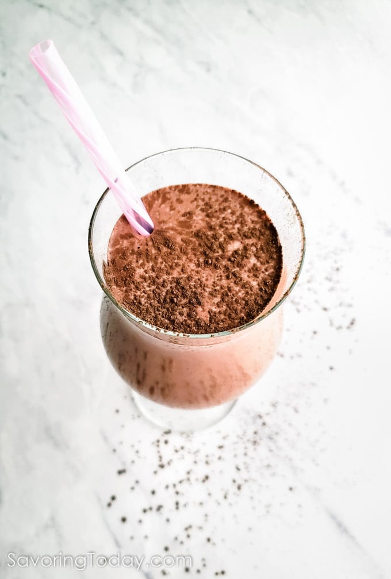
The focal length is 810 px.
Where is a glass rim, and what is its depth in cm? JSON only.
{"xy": [181, 334], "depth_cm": 31.9}
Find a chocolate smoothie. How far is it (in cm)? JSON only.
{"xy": [192, 296], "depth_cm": 34.9}
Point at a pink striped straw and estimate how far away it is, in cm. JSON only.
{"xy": [89, 134], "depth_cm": 31.2}
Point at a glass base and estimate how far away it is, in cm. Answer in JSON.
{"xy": [181, 414], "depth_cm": 43.7}
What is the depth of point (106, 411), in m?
0.43
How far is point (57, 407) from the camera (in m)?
0.43
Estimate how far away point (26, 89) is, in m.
0.51
